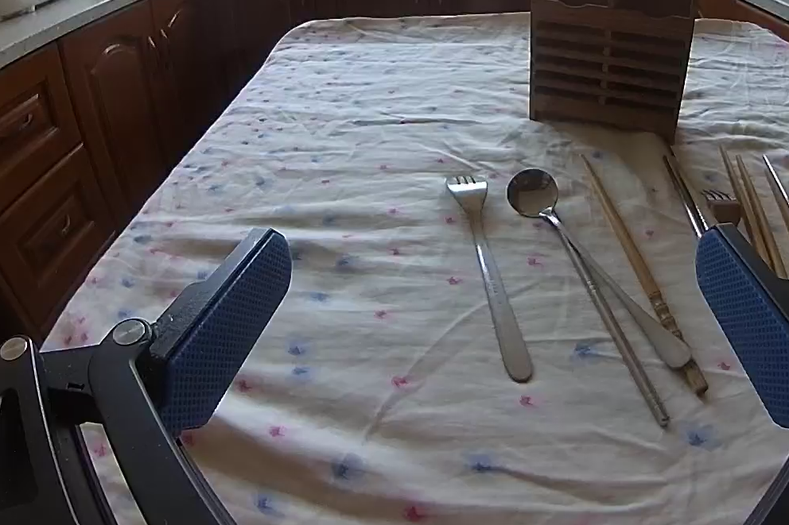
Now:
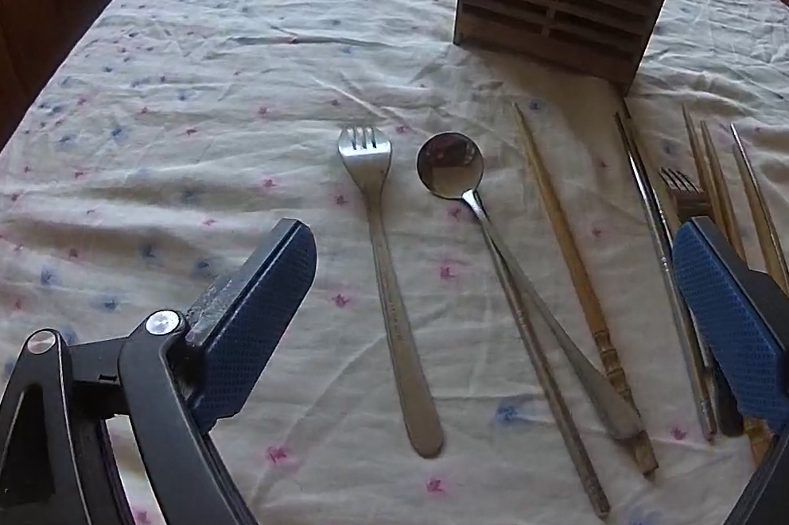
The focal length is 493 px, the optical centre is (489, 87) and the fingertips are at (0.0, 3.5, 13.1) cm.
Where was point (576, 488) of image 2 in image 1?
[640, 404]
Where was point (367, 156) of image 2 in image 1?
[469, 190]
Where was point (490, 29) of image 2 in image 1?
[558, 104]
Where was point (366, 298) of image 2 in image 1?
[472, 279]
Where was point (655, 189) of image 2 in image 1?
[698, 204]
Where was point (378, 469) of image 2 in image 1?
[481, 389]
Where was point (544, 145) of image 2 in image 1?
[605, 180]
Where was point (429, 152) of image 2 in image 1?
[515, 182]
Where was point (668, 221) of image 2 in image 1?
[709, 225]
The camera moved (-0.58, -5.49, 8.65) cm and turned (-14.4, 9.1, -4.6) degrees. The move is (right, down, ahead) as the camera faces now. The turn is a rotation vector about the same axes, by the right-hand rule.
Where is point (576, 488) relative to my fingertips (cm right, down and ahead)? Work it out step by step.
Same point in image 1: (640, 404)
Lens distortion: too large to triangulate
Depth by eye ≈ 14.0 cm
Right of the camera ≈ 3.3 cm
Down from the camera ≈ 15.4 cm
Offset = (right, down, depth) - fingertips = (3.3, 15.4, 14.0) - (0.0, 3.5, 13.1) = (3.3, 11.9, 0.9) cm
If I closed now, would that point be between the fingertips? no
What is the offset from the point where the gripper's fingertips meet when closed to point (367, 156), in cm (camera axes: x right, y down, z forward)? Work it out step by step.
Same point in image 1: (469, 190)
Lens distortion: small
Corrected for the turn = (469, 190) rotated by (14.4, -9.1, 4.6) degrees = (387, 60)
Shift in y = 60 - 156 = -96 px
Pixels from centre = 60 - 87 = -27 px
Depth = (focal length × move down - pixels from centre × move ahead) / shift = (493 × (-5.49) - (-27) × 8.65) / (-96) = (-2706.57 - (-233.55)) / (-96) = -2473.02 / (-96) = 25.8 cm
Right of the camera ≈ -6.6 cm
Down from the camera ≈ 3.7 cm
Offset = (right, down, depth) - fingertips = (-6.6, 3.7, 25.8) - (0.0, 3.5, 13.1) = (-6.6, 0.2, 12.7) cm
If I closed now, would that point be between the fingertips? no
